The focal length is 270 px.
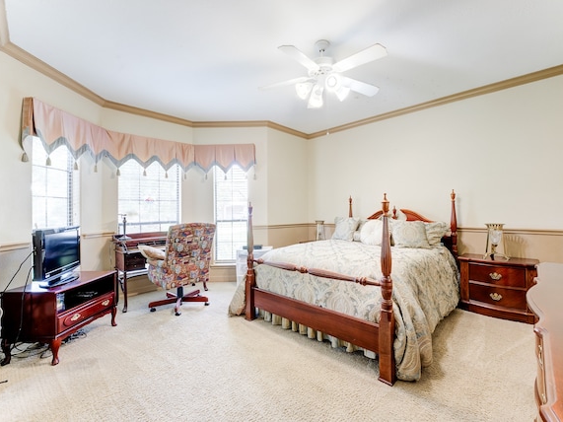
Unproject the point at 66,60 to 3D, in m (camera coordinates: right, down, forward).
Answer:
(-2.20, -1.55, 2.90)

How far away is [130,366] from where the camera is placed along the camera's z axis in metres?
2.25

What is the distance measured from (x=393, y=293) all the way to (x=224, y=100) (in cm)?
328

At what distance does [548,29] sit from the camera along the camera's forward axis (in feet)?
7.23

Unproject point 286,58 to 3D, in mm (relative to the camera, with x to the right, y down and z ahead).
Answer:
(58, -1541, 2731)

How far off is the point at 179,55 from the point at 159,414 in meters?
3.01

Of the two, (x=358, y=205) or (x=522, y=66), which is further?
(x=358, y=205)

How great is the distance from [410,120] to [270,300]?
3.31 meters

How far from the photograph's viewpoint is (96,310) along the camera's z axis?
2.76m

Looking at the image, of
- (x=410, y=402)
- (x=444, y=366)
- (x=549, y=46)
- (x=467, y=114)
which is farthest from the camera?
(x=467, y=114)

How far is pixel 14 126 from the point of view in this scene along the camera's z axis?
2.76m

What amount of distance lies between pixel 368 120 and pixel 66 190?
174 inches

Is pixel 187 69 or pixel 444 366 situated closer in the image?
pixel 444 366

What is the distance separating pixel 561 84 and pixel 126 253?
18.0ft

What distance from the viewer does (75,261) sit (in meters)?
2.86

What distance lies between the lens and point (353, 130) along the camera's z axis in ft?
15.5

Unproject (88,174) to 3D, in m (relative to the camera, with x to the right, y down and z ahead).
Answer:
(-2.54, -0.49, 3.70)

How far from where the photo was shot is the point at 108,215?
393 centimetres

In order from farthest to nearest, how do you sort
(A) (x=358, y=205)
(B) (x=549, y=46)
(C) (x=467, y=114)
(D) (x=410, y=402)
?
(A) (x=358, y=205) > (C) (x=467, y=114) > (B) (x=549, y=46) > (D) (x=410, y=402)

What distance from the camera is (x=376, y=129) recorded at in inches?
174

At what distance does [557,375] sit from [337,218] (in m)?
3.97

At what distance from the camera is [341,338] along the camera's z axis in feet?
7.20

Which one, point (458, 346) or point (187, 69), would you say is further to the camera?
point (187, 69)
